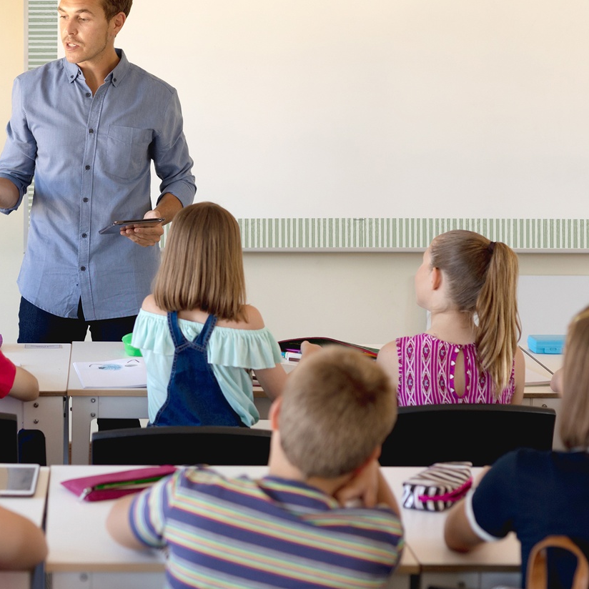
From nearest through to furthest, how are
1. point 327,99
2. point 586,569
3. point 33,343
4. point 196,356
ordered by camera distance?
point 586,569 → point 196,356 → point 33,343 → point 327,99

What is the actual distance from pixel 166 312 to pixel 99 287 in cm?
83

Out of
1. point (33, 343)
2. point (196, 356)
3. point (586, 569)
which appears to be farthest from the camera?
point (33, 343)

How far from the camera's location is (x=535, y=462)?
1.37m

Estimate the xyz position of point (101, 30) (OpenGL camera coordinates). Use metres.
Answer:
(-0.64, 0.87, -3.02)

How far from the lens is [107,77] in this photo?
10.3ft

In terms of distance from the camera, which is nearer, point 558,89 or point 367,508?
point 367,508

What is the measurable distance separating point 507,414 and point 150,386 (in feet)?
2.92

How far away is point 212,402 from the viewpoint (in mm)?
2319

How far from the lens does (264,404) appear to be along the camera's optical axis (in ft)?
8.79

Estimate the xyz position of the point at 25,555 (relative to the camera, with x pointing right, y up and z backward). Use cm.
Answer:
(-40, -39, -139)

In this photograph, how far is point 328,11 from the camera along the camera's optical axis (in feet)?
14.0

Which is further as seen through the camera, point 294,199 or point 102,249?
point 294,199

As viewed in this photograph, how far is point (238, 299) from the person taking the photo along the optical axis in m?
2.34

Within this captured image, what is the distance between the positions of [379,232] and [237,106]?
0.90 meters

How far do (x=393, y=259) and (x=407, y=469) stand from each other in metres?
2.66

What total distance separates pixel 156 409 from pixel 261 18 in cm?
246

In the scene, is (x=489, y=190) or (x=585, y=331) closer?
(x=585, y=331)

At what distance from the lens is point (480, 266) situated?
95.0 inches

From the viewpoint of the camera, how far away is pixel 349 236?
444 cm

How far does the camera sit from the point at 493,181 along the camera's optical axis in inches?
176

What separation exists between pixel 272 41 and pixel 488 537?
327 centimetres

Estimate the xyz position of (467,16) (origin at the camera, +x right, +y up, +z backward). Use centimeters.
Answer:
(82, 131, -434)
